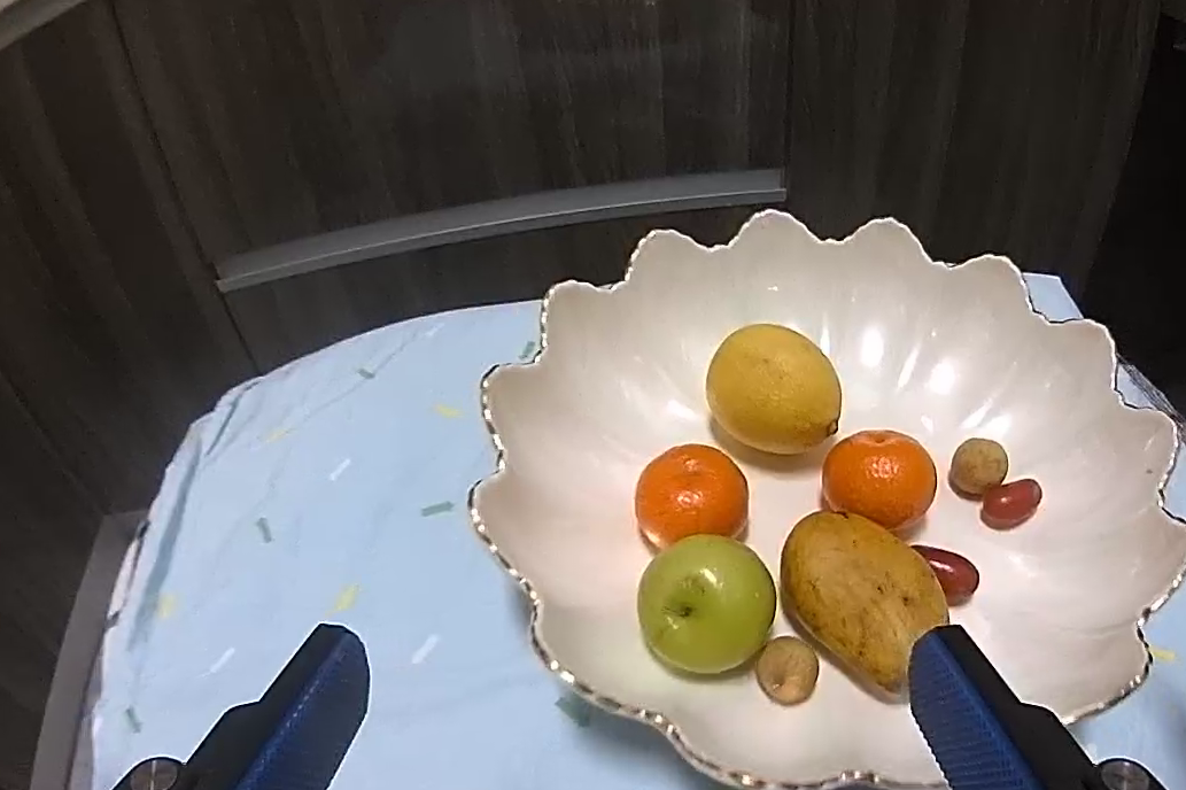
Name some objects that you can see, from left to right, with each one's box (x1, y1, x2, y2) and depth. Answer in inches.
- green apple: [637, 535, 776, 675], 8.8 in
- yellow lemon: [706, 324, 842, 455], 11.2 in
- brown potato: [780, 511, 947, 697], 9.0 in
- red date: [914, 545, 979, 606], 9.9 in
- brown potato: [948, 437, 1009, 499], 11.1 in
- red date: [980, 478, 1042, 529], 10.8 in

